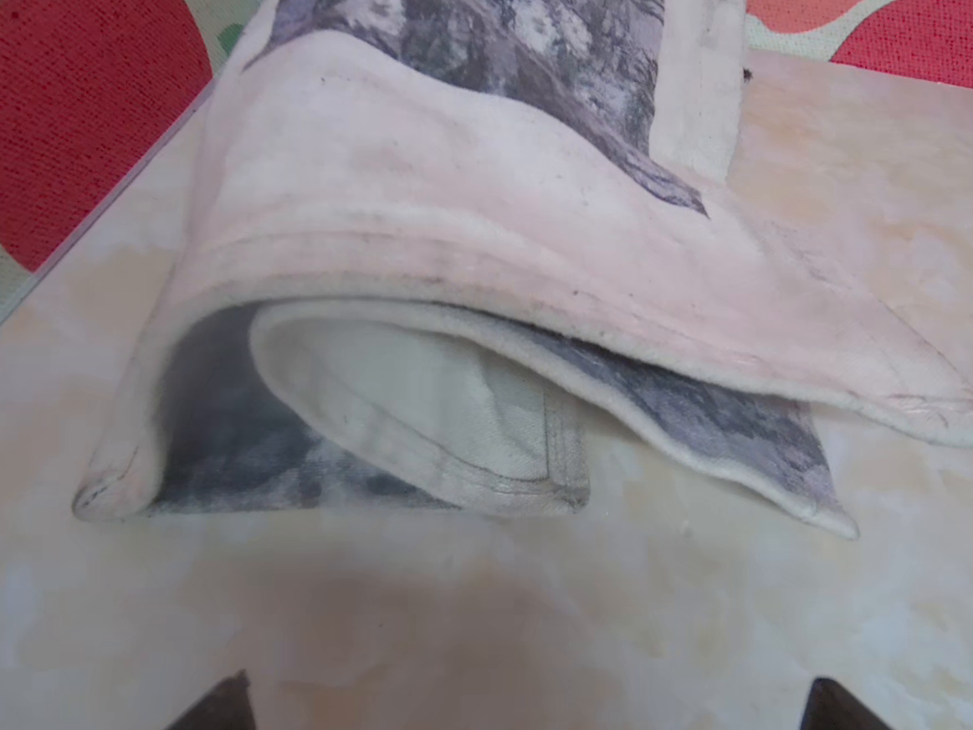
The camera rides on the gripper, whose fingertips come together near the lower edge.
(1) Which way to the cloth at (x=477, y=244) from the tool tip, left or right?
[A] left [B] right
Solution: A
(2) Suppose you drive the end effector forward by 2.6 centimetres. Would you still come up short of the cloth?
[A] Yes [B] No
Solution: A
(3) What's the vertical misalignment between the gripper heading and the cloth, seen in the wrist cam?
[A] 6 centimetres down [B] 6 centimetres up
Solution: B
